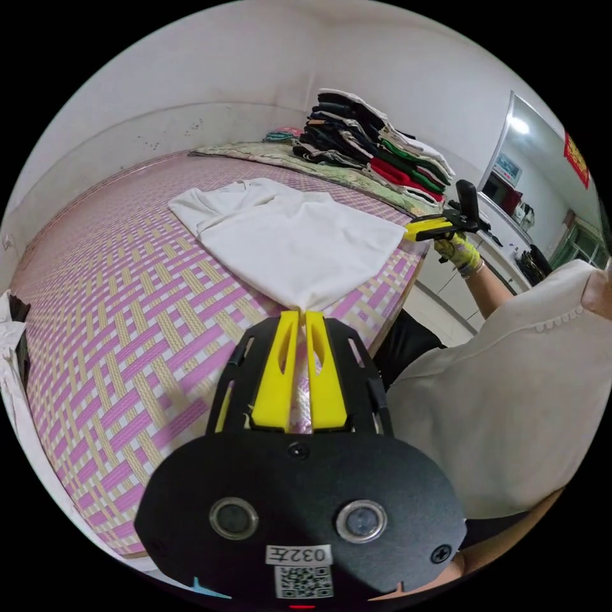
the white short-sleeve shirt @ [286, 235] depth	28 centimeters
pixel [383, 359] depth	44 centimeters
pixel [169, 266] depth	22 centimeters
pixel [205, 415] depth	13 centimeters
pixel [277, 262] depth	23 centimeters
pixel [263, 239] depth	26 centimeters
